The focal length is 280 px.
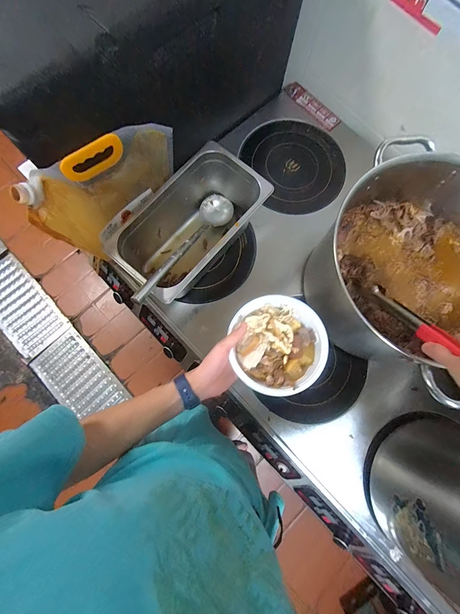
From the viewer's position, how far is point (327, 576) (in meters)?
1.328

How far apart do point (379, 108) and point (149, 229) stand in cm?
65.3

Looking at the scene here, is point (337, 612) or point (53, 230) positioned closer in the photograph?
point (53, 230)

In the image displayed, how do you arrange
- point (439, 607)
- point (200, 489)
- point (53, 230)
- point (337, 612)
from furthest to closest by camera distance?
point (337, 612), point (439, 607), point (53, 230), point (200, 489)

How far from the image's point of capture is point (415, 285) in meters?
0.566

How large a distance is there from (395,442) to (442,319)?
0.868 ft

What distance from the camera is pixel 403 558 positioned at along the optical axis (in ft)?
1.847

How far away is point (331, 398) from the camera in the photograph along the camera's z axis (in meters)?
0.635

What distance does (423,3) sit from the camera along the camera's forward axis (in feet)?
1.708

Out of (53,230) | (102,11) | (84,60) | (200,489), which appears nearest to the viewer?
(200,489)

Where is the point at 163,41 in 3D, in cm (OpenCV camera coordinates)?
(-11.0, -43.8, 45.7)

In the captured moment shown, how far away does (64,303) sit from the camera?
1.521 m

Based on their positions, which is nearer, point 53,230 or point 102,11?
point 53,230

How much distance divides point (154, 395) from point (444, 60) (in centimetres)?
84.7

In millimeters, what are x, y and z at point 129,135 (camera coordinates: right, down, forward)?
(-163, -278, 449)

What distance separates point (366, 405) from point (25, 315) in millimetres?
1694

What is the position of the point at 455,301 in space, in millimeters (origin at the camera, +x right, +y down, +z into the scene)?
(455, -10, 558)

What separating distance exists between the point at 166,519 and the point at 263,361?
0.280m

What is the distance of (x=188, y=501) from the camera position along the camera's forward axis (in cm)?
31.3

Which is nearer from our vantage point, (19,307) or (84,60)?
(84,60)

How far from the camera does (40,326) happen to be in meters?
1.510

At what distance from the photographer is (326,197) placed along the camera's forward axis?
0.734 metres

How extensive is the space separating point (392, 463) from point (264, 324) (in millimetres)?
370
